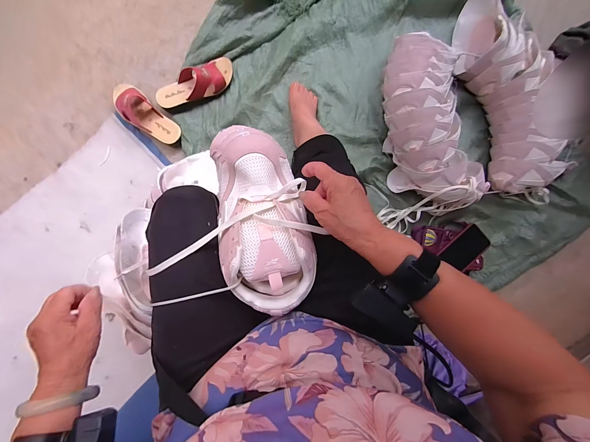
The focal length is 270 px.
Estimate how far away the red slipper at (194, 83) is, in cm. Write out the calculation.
Edges: (155, 96), (233, 72)
Actual size parallel to the image plane ≈ 22.5 cm
Size in the image = √((233 - 155)² + (96 - 72)²) = 82 px
Depth = focal length × actual size / size in the image = 270 × 22.5 / 82 = 74.1 cm
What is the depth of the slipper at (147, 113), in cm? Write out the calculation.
Edges: (114, 88), (175, 144)
Actual size parallel to the image plane ≈ 22.9 cm
Size in the image = √((175 - 114)² + (144 - 88)²) = 83 px
Depth = focal length × actual size / size in the image = 270 × 22.9 / 83 = 74.5 cm
